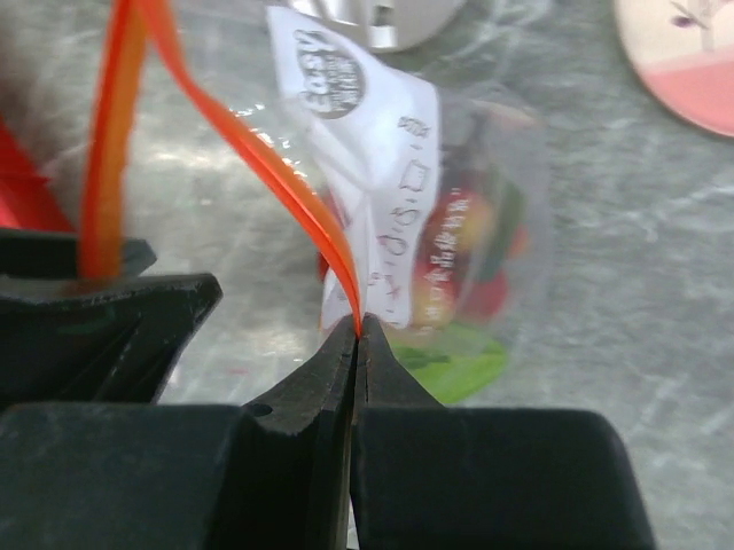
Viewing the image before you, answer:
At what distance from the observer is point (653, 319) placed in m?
0.333

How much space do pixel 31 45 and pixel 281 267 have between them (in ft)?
0.808

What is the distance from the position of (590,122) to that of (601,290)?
0.403 ft

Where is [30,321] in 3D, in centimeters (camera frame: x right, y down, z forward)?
(-8.7, 1.2, 11.2)

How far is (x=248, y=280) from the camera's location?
13.38 inches

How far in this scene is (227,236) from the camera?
0.337 meters

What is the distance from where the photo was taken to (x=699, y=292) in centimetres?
33.0

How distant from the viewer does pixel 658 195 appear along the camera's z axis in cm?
32.4

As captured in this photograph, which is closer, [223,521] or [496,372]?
[223,521]

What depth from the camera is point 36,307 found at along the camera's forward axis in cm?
10.9

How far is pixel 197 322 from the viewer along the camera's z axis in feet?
0.558

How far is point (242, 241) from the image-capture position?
13.28 inches

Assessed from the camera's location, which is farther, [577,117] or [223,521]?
[577,117]

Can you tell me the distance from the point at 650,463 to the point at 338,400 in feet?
1.183

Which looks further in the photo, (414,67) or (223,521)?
(414,67)

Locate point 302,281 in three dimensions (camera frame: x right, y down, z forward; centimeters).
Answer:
(-5.5, 0.6, 33.9)

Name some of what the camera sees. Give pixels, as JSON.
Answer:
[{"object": "white label", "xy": [367, 172]}, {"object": "zipper", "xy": [270, 159]}]

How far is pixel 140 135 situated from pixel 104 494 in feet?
1.182
